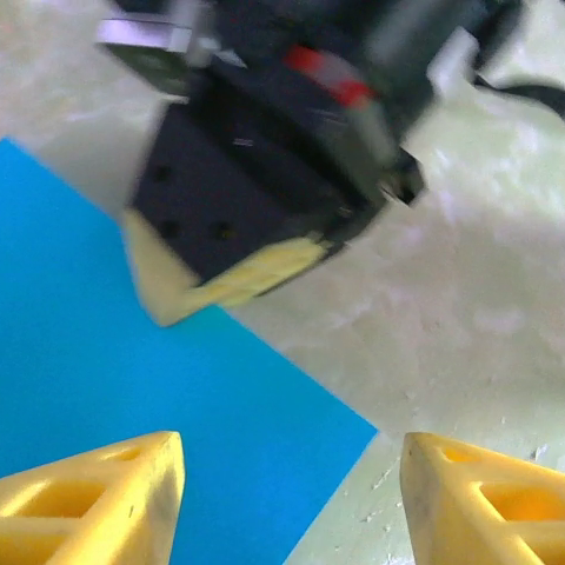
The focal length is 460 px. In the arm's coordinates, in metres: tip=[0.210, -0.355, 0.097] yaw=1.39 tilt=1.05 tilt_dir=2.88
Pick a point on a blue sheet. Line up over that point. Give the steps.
Blue sheet: pixel (41, 364)
Where the gripper would land: (261, 478)
Gap right in the picture ≈ -0.084 m
Gap up in the picture ≈ 0.037 m
Picture right, in the arm's axes = (cos(yaw), sin(yaw)) = (cos(1.39), sin(1.39)) = (0.180, 0.984)
Picture up, in the arm's axes = (-sin(yaw), cos(yaw)) = (-0.984, 0.180)
Move = gap right * picture right + gap up * picture up = -0.084 * (0.180, 0.984) + 0.037 * (-0.984, 0.180) = (-0.052, -0.076) m
New position = tip + move = (0.210, -0.355) + (-0.052, -0.076) = (0.158, -0.431) m
Length of the move = sqrt((-0.052)^2 + (-0.076)^2) = 0.092 m
Lined up before the move (within 0.02 m)? 0.092 >= 0.02, so no
